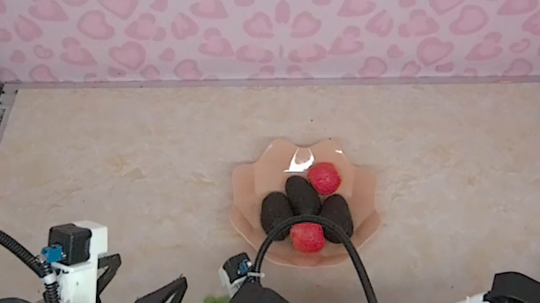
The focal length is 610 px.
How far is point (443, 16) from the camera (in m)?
1.15
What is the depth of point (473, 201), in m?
1.05
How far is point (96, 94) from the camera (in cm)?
123.5
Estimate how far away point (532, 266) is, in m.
0.96
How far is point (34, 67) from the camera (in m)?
1.24
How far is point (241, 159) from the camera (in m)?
1.11
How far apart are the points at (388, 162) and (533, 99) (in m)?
0.35
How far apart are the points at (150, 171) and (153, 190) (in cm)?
4.3
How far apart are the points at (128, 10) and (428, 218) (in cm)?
65.4
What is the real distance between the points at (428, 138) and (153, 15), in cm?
56.7
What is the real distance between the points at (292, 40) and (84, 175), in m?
0.47
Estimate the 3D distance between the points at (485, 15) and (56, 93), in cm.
85.3
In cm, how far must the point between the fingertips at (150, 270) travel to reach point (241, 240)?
29.6
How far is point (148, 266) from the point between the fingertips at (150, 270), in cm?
31.8
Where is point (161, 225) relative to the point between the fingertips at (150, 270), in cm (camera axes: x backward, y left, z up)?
-35.9, 4.1, -0.3
